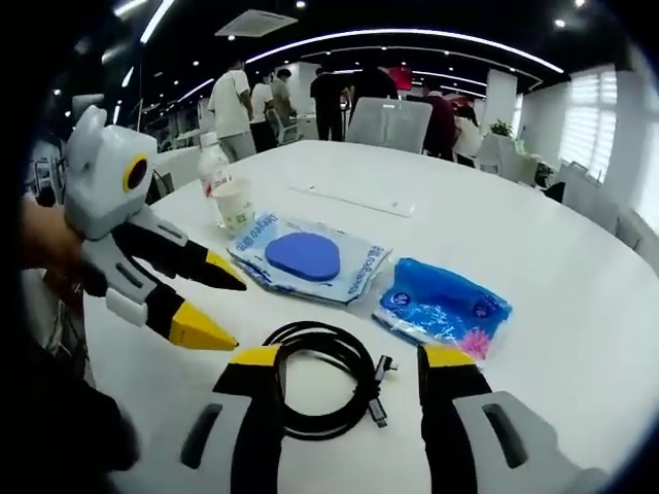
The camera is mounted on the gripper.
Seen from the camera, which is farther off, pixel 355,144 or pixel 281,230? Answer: pixel 355,144
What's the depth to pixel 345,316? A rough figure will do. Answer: 23 cm
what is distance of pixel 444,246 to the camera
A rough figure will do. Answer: 33 cm
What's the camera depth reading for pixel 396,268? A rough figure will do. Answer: 22 cm
